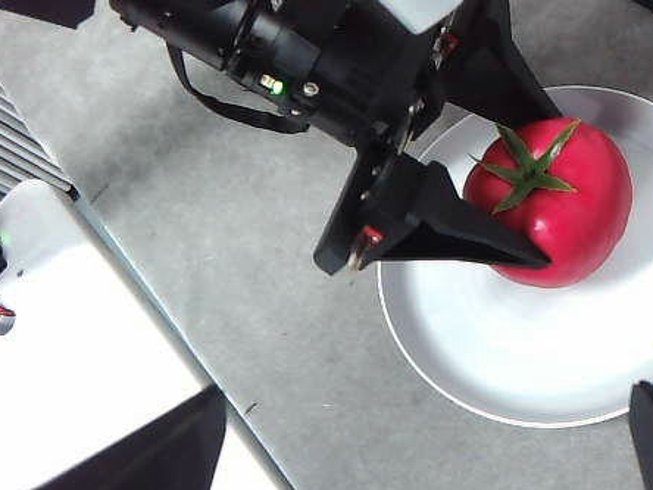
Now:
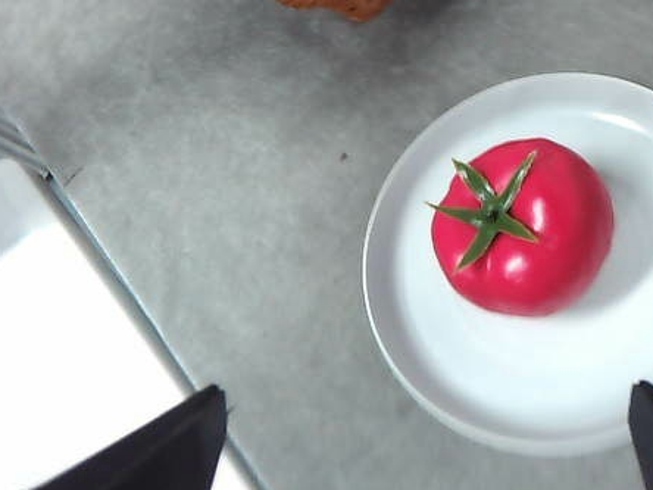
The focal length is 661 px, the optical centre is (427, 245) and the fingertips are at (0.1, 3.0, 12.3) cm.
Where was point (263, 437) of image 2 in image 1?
[285, 430]
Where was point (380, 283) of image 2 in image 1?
[394, 277]
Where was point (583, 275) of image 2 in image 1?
[603, 244]
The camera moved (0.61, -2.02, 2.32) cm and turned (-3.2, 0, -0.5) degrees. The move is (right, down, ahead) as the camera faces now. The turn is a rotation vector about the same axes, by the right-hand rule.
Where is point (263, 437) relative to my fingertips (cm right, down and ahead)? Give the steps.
In image 1: (285, 430)
Lens distortion: small
Corrected for the turn = (285, 430) rotated by (3.2, 0, 0.5) degrees = (286, 390)
Disparity in y = 390 - 437 = -47 px
Pixels from centre = 390 - 245 = 145 px
Depth = (focal length * move down - pixels from centre * move ahead) / disparity = (661 * (-2.02) - 145 * 2.32) / (-47) = (-1335.22 - 336.4) / (-47) = -1671.62 / (-47) = 35.6 cm
Right of the camera = (x - centre x) * depth / focal length = (263 - 427) * 35.6 / 661 = -8.8 cm
Down from the camera = (y - centre y) * depth / focal length = (437 - 245) * 35.6 / 661 = 10.3 cm
Offset = (right, down, depth) - fingertips = (-8.8, 10.3, 35.6) - (0.1, 3.0, 12.3) = (-8.9, 7.3, 23.3) cm
Is that point where the fingertips would close? no
